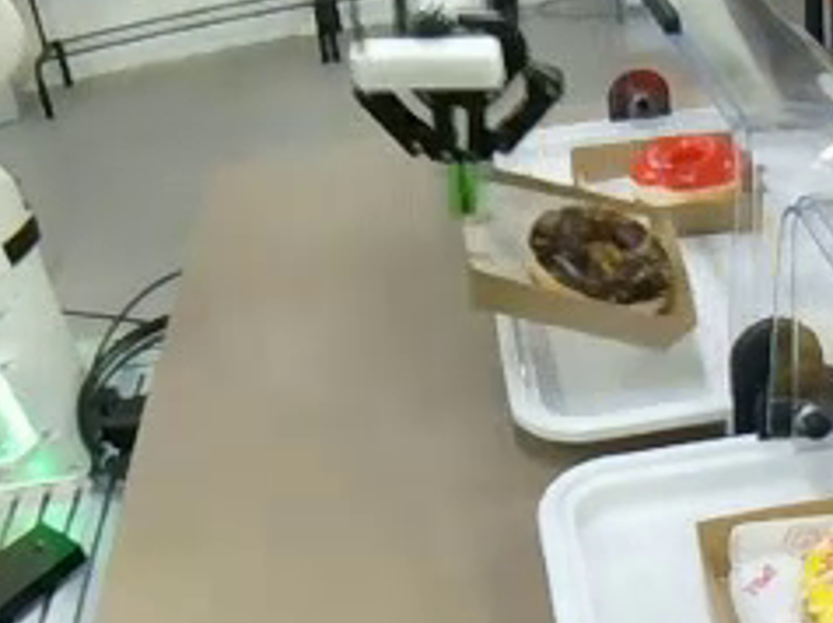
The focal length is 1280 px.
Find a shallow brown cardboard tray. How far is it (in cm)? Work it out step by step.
Position in the image: (512, 295)
Endpoints: (466, 234), (687, 285)
Apparent size = sqrt((687 - 466)^2 + (285 - 234)^2) = 227 px
True size ≈ 13.7 cm
Depth = focal length * true size / apparent size = 1280 * 13.7 / 227 = 77.3 cm
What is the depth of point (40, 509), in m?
1.01
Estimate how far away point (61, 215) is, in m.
3.13
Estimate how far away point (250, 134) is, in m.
3.38
